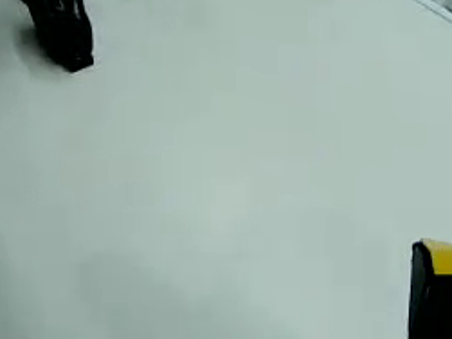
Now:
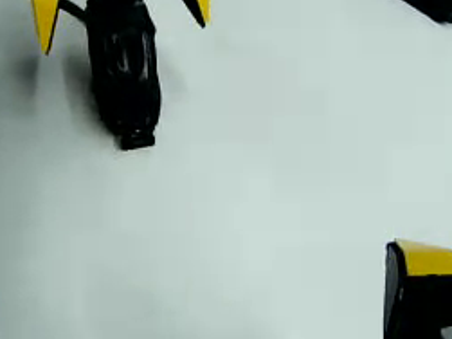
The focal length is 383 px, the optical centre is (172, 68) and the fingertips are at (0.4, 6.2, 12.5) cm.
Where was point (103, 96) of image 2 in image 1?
[49, 37]
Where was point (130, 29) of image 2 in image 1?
out of view
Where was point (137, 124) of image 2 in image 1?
[77, 51]
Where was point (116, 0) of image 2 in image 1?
out of view
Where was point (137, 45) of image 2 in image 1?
out of view
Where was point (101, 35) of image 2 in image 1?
out of view
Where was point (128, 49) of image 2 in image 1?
out of view
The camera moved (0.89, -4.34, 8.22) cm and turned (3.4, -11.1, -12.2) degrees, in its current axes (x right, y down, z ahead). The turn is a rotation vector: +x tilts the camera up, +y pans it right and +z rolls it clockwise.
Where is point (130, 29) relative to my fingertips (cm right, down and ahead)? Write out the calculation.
Match in image 1: out of view, so can't triangulate
Estimated depth: about 24.8 cm
Right of the camera = (x - centre x) * depth / focal length = (130 - 172) * 24.8 / 383 = -2.7 cm
Down from the camera = (y - centre y) * depth / focal length = (29 - 68) * 24.8 / 383 = -2.5 cm
Offset = (right, down, depth) - fingertips = (-2.7, -2.5, 24.8) - (0.4, 6.2, 12.5) = (-3.1, -8.7, 12.3) cm
Between the fingers? no
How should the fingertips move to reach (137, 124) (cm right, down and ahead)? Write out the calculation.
Match in image 1: (77, 51)
Lens distortion: small
Corrected for the turn = (77, 51) rotated by (-3.4, 11.1, 12.2) degrees = (156, 62)
Parallax in y = 62 - 124 = -62 px
Pixels from centre = 62 - 68 = -6 px
Depth = (focal length * move down - pixels from centre * move ahead) / parallax = (383 * (-4.34) - (-6) * 8.22) / (-62) = (-1662.22 - (-49.32)) / (-62) = -1612.9 / (-62) = 26.0 cm
Right of the camera = (x - centre x) * depth / focal length = (137 - 172) * 26.0 / 383 = -2.4 cm
Down from the camera = (y - centre y) * depth / focal length = (124 - 68) * 26.0 / 383 = 3.8 cm
Offset = (right, down, depth) - fingertips = (-2.4, 3.8, 26.0) - (0.4, 6.2, 12.5) = (-2.8, -2.4, 13.5) cm
Between the fingers? no
